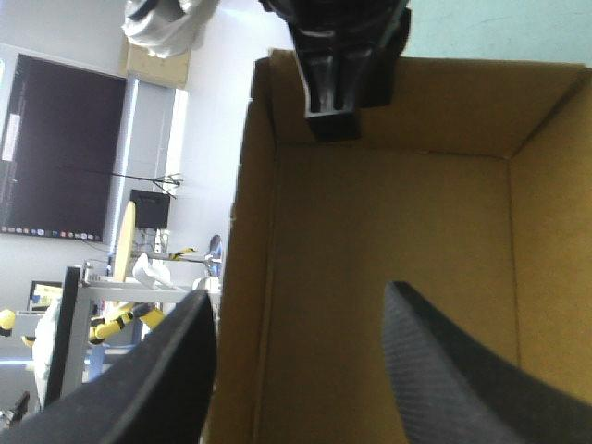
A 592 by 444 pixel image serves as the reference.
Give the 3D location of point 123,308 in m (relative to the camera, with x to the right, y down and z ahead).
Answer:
(-1.322, 0.859, 3.610)

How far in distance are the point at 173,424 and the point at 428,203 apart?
23.2 cm

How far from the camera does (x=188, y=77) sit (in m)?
5.847

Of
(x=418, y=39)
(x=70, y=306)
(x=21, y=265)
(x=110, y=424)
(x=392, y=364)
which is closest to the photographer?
(x=110, y=424)

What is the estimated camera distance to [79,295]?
166.3 centimetres

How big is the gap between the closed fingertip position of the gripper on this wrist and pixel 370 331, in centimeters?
16.0

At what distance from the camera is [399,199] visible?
0.945ft

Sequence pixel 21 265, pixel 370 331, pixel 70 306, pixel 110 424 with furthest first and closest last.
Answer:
1. pixel 21 265
2. pixel 70 306
3. pixel 370 331
4. pixel 110 424

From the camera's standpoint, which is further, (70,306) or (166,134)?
(166,134)

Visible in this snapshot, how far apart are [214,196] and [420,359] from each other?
13.614 feet

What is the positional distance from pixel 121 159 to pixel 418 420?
5599 millimetres

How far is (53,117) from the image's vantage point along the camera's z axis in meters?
5.092

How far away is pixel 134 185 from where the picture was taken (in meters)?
5.300

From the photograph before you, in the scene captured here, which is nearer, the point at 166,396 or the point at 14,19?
the point at 166,396

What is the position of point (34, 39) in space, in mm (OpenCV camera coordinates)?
(-2869, -1785, 5154)

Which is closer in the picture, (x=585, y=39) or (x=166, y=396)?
(x=166, y=396)

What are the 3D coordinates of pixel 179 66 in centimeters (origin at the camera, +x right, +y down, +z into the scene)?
(-140.3, -166.6, 574.6)

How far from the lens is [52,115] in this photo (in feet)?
16.700

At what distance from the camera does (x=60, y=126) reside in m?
5.104

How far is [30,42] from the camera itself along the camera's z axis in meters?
5.128

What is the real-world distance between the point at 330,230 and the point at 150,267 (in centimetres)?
260.6

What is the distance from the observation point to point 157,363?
0.082 meters

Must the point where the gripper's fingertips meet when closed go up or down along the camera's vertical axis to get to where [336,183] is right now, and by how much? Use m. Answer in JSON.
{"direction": "up", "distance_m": 0.041}

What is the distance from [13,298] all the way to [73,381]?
3.710 metres

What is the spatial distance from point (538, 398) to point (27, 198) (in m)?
5.550

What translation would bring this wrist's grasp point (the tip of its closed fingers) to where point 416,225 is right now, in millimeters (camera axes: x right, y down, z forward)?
(75, -15, 163)

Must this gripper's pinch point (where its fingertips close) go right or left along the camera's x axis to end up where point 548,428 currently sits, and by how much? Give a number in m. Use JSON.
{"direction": "right", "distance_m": 0.031}
